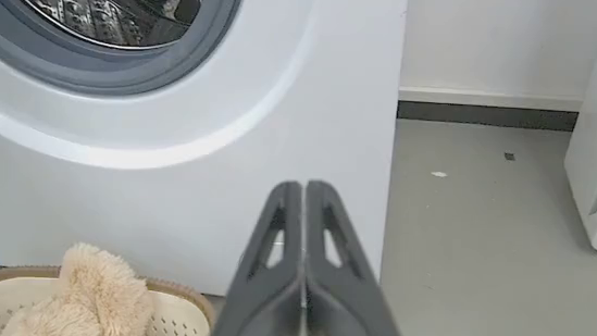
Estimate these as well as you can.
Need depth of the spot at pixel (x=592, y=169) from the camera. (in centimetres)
76.0 centimetres
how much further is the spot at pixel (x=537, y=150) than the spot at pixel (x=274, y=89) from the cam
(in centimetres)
47.1 centimetres
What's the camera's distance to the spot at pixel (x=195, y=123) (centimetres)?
54.5 centimetres
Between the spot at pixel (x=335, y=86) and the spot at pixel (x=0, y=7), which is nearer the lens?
the spot at pixel (x=335, y=86)
